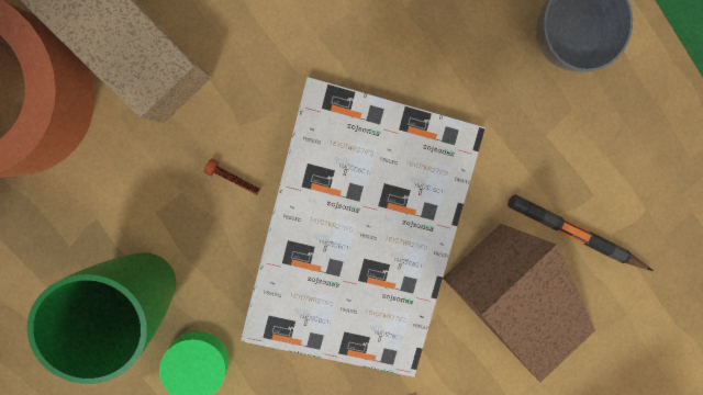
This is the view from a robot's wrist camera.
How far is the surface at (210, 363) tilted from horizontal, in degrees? 0
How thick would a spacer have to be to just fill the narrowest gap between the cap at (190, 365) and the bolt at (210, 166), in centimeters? 11
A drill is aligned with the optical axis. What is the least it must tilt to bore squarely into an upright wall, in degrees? 82
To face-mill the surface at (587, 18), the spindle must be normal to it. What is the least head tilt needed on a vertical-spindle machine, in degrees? 0
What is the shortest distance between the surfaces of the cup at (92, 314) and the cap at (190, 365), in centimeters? 2
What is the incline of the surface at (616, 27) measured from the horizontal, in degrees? 75
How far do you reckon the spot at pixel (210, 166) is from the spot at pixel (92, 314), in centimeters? 12
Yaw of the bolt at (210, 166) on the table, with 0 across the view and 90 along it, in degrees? 29
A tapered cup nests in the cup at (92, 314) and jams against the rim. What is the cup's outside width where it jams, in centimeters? 5
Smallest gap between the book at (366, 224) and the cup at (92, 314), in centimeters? 5
